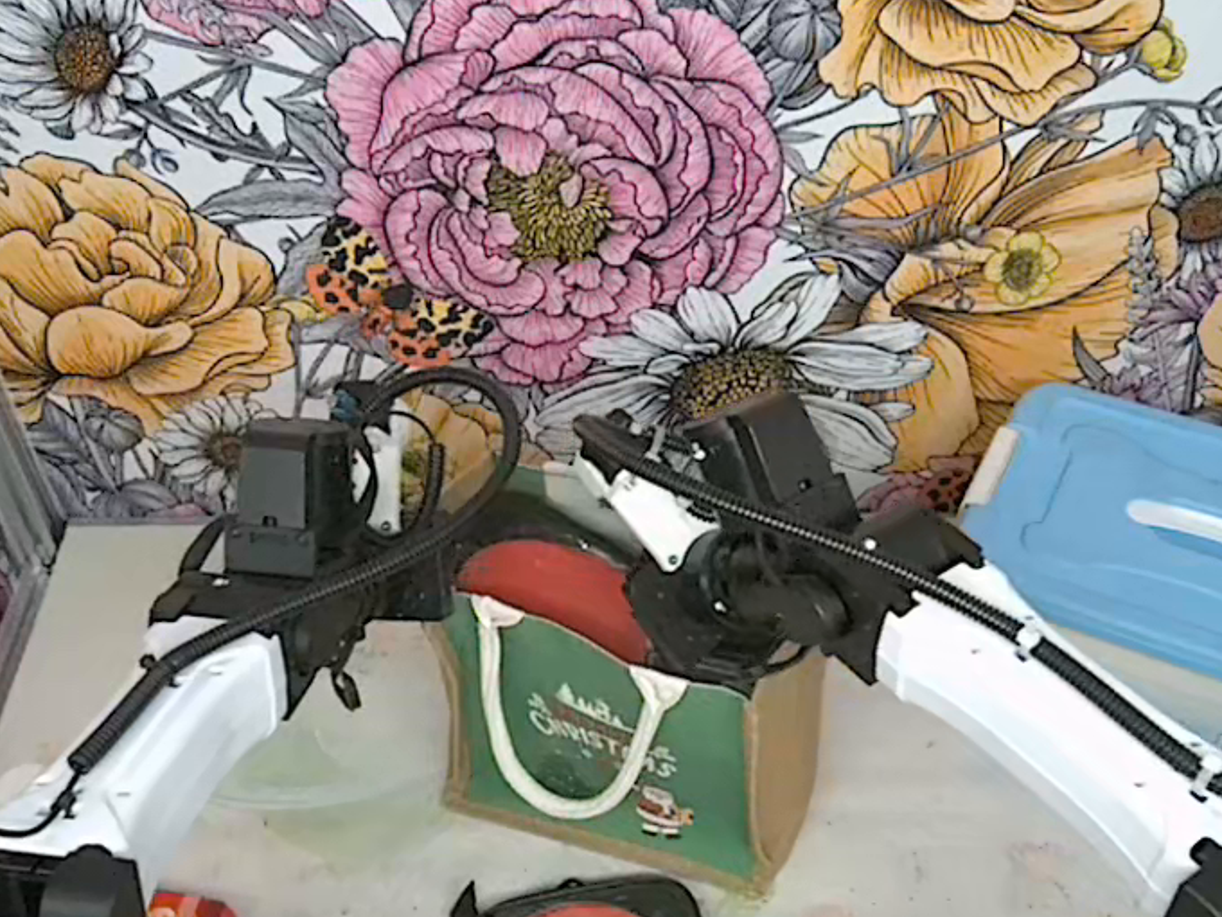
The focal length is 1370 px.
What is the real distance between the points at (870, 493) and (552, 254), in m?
0.381
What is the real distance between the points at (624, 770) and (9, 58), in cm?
65.2
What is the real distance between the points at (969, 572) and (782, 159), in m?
0.504
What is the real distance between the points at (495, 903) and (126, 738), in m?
0.438
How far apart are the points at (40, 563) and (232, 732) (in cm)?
74.2
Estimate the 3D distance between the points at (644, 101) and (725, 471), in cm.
40.9
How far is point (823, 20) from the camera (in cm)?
94.0
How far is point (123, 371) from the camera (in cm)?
115.6
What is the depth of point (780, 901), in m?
1.002
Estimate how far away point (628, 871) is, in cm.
101.6
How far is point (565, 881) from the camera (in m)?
0.989
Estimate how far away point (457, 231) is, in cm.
106.2
